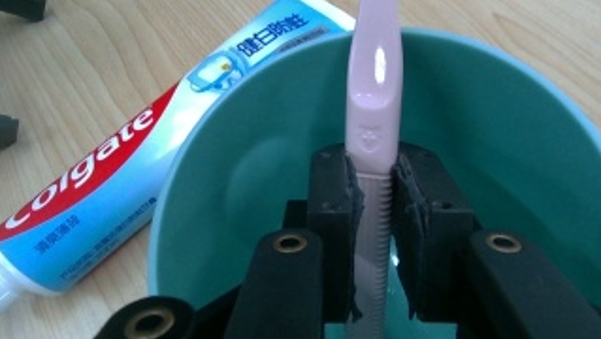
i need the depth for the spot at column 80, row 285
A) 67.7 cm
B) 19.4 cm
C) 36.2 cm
B)
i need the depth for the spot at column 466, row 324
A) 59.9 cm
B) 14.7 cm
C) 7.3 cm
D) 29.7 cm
C)
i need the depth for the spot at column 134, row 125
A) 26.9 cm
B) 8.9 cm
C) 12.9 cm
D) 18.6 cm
D)
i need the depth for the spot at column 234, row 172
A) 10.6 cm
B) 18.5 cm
A)
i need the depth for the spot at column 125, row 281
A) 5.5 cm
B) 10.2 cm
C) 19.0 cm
C)
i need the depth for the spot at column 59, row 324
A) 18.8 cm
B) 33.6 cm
A)
